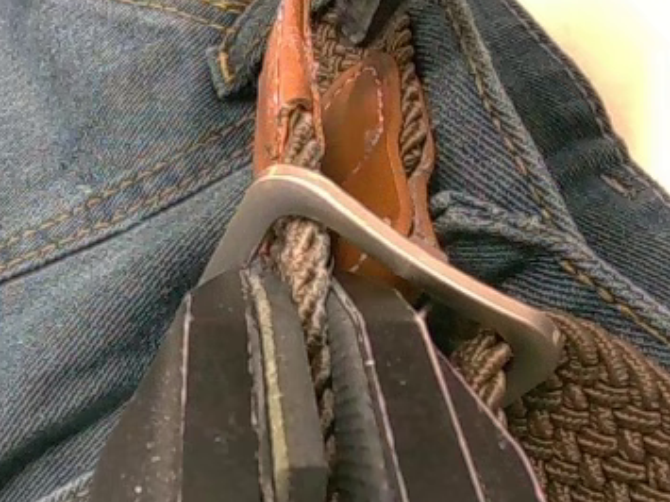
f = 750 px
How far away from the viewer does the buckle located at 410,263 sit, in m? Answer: 0.09 m
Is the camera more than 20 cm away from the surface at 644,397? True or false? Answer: false
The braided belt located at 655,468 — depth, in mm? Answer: 94 mm
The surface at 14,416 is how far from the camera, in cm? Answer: 15 cm
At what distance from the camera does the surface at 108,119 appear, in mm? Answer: 181 mm
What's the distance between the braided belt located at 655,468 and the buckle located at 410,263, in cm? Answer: 4 cm
